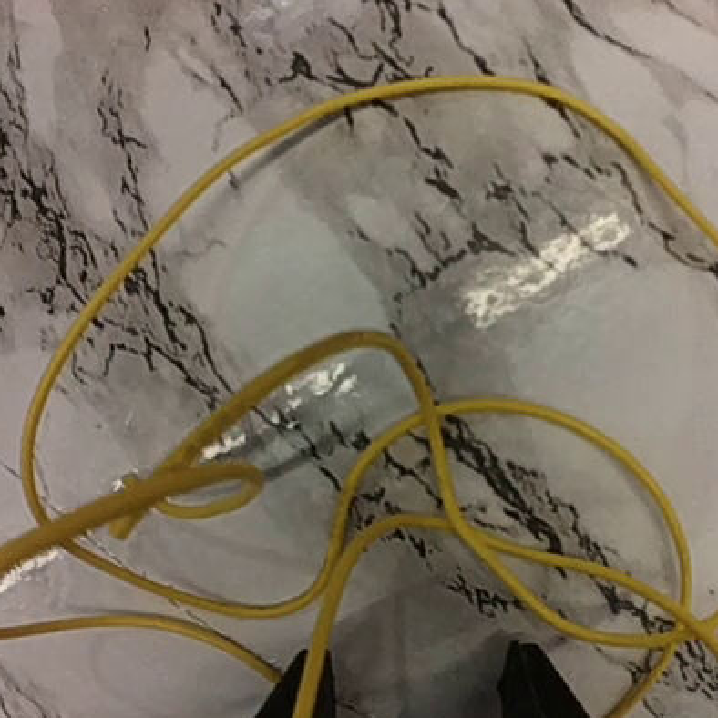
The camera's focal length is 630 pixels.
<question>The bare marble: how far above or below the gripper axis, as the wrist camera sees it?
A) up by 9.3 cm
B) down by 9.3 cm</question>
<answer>A</answer>
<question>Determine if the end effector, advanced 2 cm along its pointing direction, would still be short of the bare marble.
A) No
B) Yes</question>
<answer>B</answer>
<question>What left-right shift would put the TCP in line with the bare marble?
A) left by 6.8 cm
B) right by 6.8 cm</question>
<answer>A</answer>
